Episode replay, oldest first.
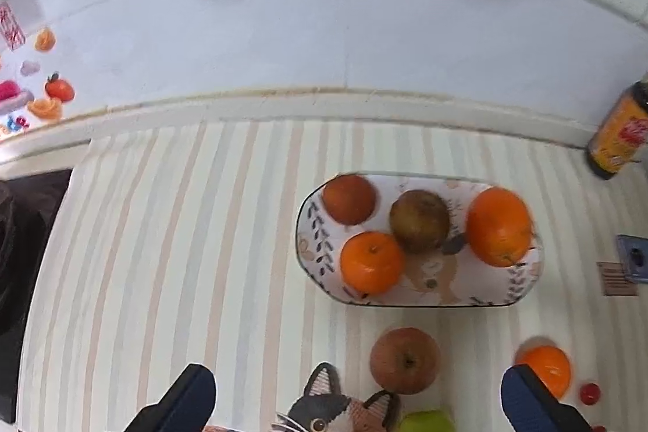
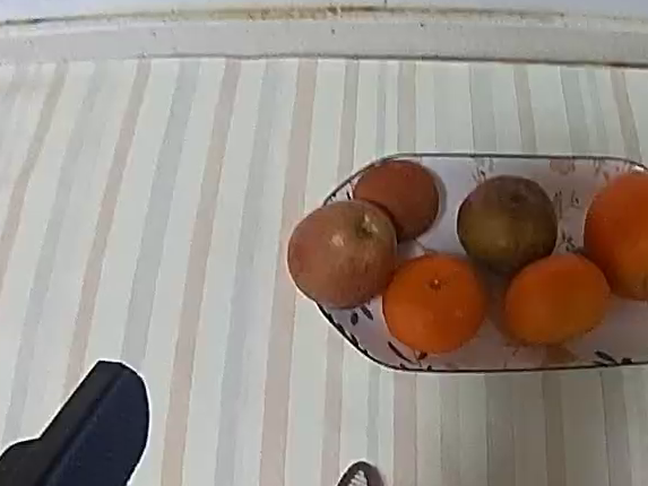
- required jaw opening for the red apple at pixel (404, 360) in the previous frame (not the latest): 63 mm
